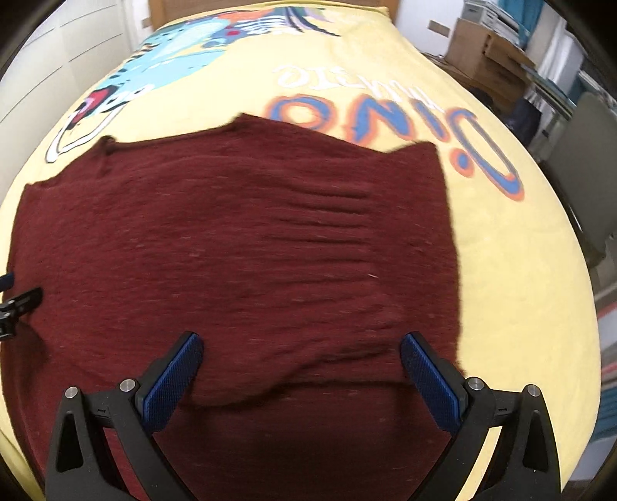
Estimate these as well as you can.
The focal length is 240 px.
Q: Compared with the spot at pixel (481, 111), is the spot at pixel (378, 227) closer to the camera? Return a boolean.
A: True
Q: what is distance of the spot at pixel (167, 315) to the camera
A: ~123 mm
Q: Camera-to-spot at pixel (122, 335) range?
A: ~116 mm
